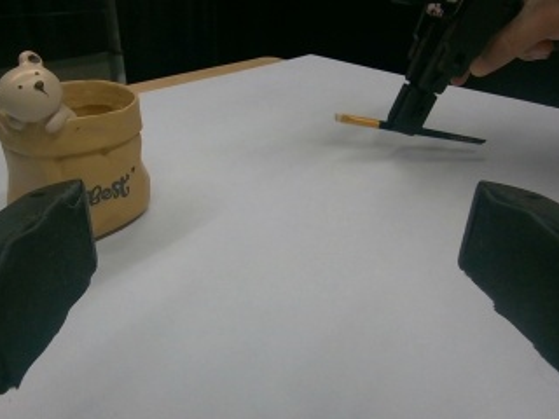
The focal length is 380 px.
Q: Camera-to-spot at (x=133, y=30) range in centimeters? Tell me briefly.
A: Roughly 216.9cm.
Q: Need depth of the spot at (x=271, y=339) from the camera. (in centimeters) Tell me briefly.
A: Depth: 17.8cm.
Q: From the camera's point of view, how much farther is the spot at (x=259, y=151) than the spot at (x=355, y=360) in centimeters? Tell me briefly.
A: Roughly 17.9cm.
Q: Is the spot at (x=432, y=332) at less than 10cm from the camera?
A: nope
